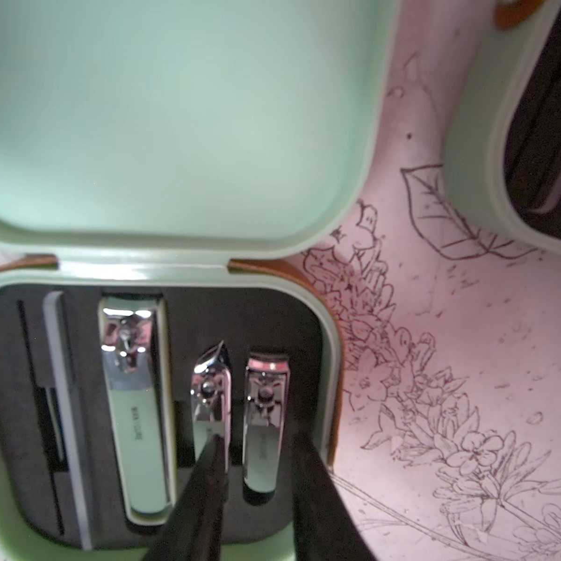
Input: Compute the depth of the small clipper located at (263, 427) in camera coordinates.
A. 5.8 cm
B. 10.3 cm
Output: B. 10.3 cm
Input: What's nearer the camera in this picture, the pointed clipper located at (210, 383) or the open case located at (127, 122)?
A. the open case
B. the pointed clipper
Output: A. the open case
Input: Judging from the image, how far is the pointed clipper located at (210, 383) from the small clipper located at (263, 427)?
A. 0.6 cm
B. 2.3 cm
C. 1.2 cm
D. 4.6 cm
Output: B. 2.3 cm
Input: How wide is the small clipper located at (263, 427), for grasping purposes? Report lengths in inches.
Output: 0.5 in
